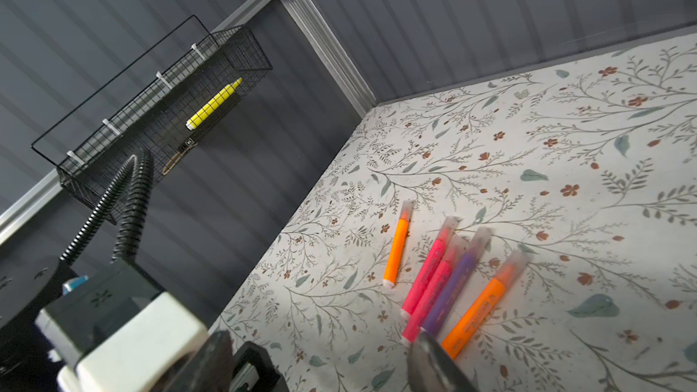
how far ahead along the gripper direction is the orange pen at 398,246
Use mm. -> 276 millimetres.
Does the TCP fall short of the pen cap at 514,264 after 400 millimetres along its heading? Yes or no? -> No.
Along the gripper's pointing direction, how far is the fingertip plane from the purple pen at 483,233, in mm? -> 225 millimetres.
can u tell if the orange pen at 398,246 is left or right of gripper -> Right.
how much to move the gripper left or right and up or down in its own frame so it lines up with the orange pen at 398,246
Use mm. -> 109 millimetres to the right / 191 millimetres down.
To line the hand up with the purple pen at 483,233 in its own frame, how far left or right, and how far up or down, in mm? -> 190 millimetres to the right / 132 millimetres down.
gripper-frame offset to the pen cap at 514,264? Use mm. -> 197 millimetres to the right / 130 millimetres down / 176 millimetres forward.
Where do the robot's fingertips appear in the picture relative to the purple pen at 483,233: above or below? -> Below.
